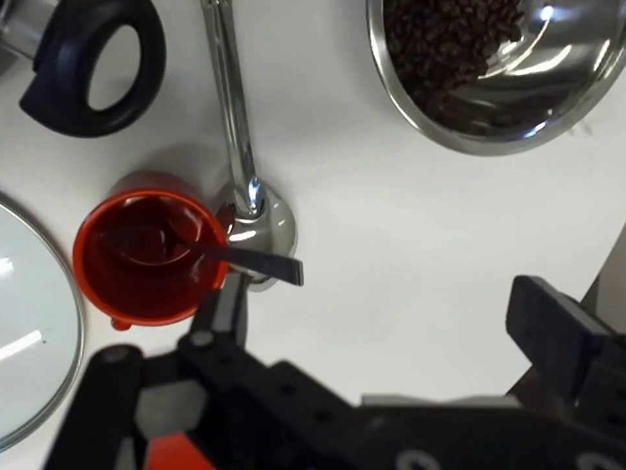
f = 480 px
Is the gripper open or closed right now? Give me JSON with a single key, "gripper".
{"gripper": "open"}
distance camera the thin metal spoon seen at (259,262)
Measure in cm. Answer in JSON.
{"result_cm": 26.0}
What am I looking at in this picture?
Looking down past a black gripper, you see a white surface with a red cup holding a dark-handled utensil, a shiny metal ladle, a metal bowl of small dark brown pieces, a round glass-like lid and a black handle.
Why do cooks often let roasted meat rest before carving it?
Resting helps the meat hold on to more of its juices when it is cut.
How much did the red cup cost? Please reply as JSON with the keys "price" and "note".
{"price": null, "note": "The photo can't show what the cup cost."}
